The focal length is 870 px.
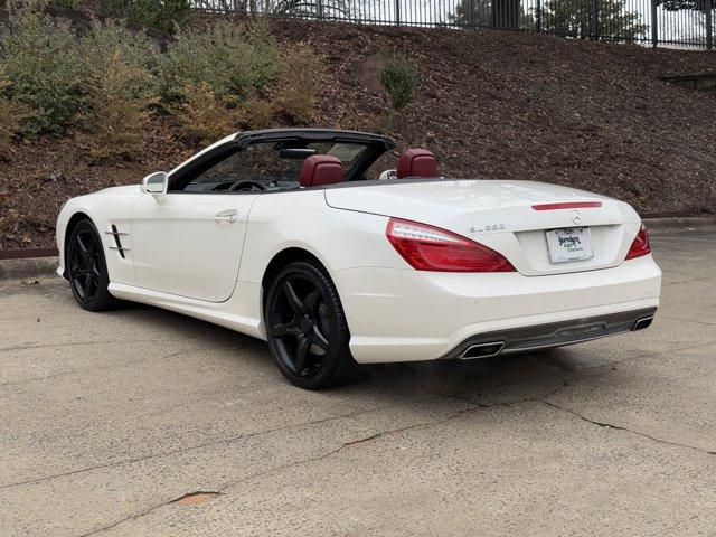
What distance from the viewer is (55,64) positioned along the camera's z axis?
11586 millimetres

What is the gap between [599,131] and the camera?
1577cm

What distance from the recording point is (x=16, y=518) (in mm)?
3150

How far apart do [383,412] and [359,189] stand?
117cm

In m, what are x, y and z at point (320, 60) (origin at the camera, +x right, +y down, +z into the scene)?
(-0.64, -3.56, 15.00)

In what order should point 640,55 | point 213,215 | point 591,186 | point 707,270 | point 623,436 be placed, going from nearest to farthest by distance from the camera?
point 623,436, point 213,215, point 707,270, point 591,186, point 640,55

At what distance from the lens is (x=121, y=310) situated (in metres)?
6.82

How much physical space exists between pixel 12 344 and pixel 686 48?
74.1 feet

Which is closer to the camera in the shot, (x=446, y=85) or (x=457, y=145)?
(x=457, y=145)

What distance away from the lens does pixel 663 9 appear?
24.2 metres

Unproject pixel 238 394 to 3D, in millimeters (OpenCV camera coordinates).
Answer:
(-634, 670, 4652)

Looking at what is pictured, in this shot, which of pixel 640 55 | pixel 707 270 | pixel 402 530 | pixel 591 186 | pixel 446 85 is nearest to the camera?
pixel 402 530

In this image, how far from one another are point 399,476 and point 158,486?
96cm

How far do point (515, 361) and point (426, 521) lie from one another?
2339mm

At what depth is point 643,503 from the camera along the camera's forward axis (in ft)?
10.6

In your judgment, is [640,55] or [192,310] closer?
[192,310]

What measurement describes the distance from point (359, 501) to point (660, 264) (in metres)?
6.86

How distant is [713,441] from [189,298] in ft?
10.5

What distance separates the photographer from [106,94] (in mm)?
10953

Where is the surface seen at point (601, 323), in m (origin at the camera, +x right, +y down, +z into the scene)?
(1.23, 0.28, 4.42)

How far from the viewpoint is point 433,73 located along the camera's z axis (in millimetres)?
16750

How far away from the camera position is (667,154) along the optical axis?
15.4 meters

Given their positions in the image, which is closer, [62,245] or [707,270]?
[62,245]
